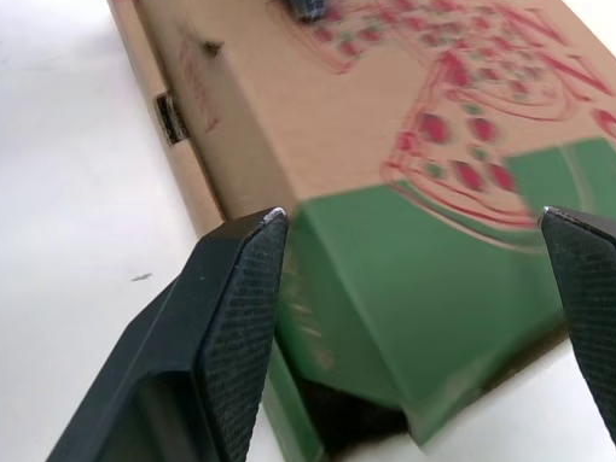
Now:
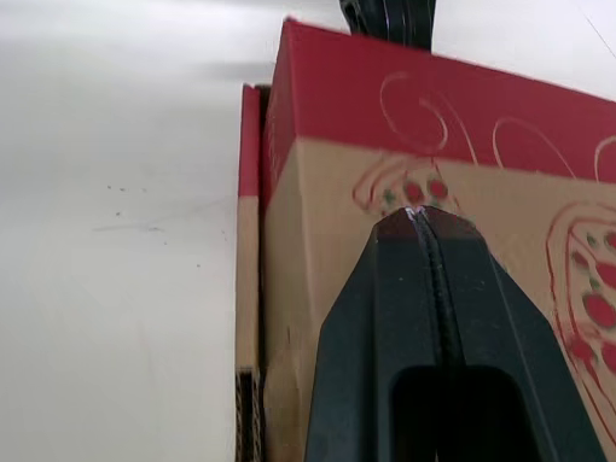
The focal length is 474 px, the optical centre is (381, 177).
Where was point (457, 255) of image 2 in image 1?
on the gripper
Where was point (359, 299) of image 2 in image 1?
on the gripper
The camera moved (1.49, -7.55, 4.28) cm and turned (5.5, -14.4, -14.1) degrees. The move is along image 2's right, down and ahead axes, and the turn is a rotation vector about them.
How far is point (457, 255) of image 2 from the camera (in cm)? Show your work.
Match in image 1: it moves with the camera, so can't triangulate
Estimated depth ≈ 7.1 cm
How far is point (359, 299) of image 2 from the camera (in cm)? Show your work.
Match in image 1: it moves with the camera, so can't triangulate
Estimated depth ≈ 6.9 cm
